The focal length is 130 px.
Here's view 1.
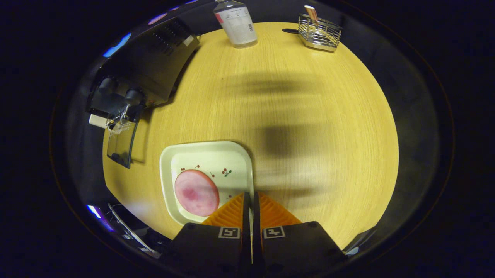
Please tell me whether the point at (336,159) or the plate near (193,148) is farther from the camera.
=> The plate near (193,148) is the more distant one.
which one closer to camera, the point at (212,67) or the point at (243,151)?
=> Closer: the point at (243,151)
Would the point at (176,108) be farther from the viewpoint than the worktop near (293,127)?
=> yep
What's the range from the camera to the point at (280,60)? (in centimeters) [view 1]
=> 17.3 cm from the camera.
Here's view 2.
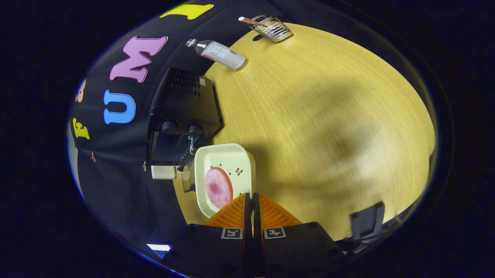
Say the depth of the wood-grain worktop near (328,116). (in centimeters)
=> Roughly 16.6 cm from the viewpoint.
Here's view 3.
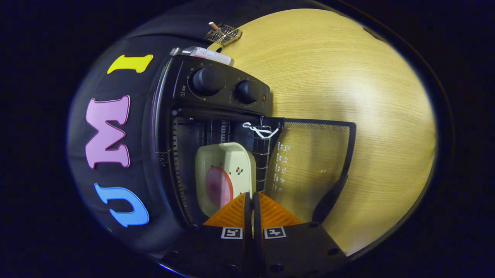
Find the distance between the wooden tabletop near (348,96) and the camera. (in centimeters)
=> Roughly 14.5 cm.
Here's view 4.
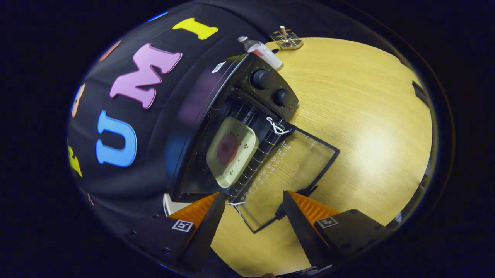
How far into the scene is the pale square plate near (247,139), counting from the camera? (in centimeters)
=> It's about 23.6 cm away.
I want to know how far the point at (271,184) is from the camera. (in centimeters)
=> Maybe 28.2 cm.
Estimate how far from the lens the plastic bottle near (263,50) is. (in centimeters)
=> Around 27.9 cm.
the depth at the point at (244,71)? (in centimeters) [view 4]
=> Somewhere near 14.9 cm.
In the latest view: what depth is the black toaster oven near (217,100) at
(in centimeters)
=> Depth: 15.1 cm.
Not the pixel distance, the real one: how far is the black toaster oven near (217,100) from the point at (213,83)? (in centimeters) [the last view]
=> It's about 5.5 cm.
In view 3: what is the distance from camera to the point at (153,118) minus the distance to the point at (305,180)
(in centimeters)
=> Estimated -12.7 cm.
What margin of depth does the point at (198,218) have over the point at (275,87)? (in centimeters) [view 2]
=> by 23.4 cm
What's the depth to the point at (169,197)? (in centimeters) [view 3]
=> It's roughly 9.7 cm from the lens.
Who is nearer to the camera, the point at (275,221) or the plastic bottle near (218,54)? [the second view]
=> The point at (275,221) is closer to the camera.
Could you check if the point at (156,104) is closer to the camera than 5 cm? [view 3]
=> nope
